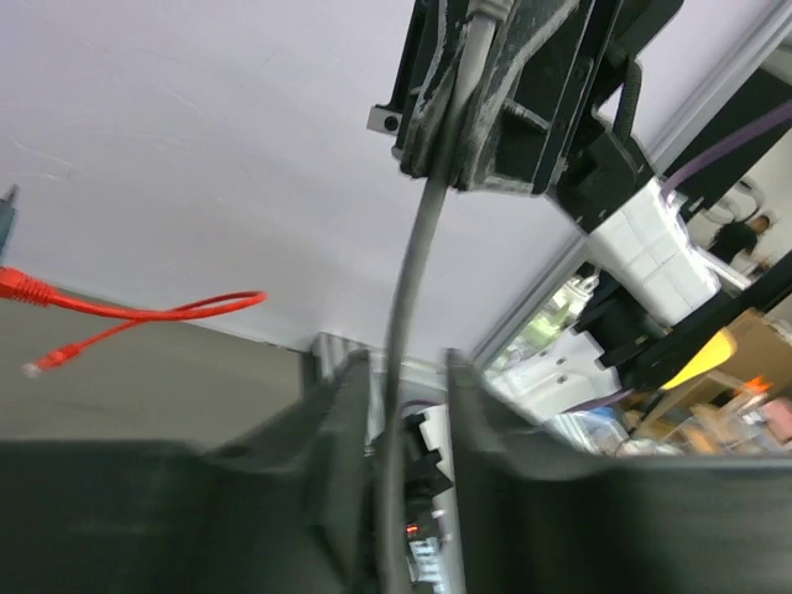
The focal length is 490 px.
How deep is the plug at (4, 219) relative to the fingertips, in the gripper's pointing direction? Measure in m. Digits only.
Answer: 0.101
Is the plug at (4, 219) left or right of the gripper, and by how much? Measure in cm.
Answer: 20.1 to the left
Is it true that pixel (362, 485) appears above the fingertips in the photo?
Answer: no
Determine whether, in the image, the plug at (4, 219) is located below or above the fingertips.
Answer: above
